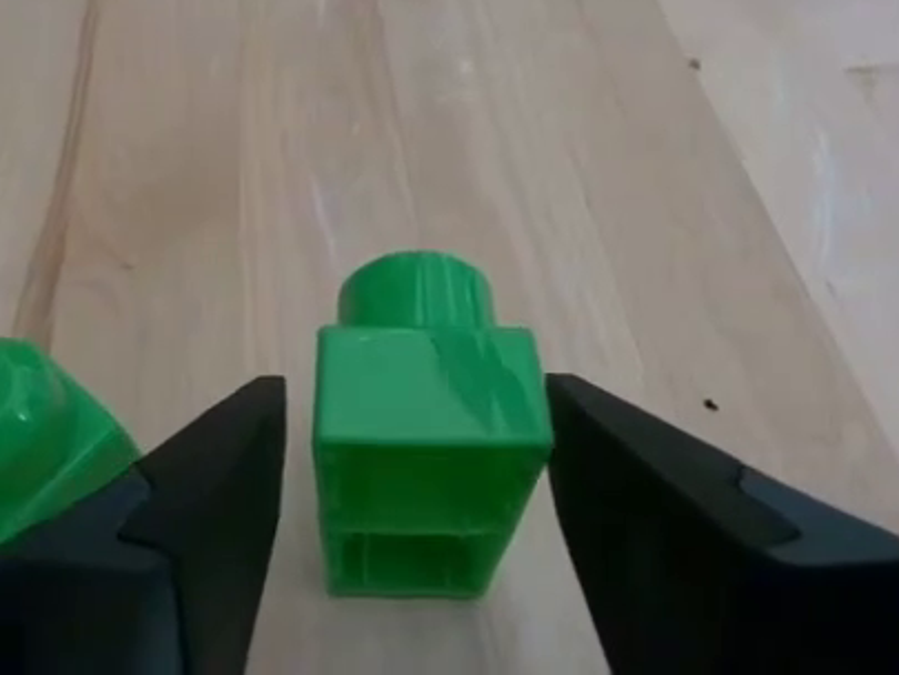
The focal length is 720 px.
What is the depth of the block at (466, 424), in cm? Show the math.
Physical size: about 3.0 cm
Edge pixels: (316, 424), (549, 424)
Size in the image = 549 - 316 = 233 px
Depth = focal length * physical size / size in the image = 720 * 3.0 / 233 = 9.3 cm
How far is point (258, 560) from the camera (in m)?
0.089
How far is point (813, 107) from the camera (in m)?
0.212
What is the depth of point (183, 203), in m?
0.196
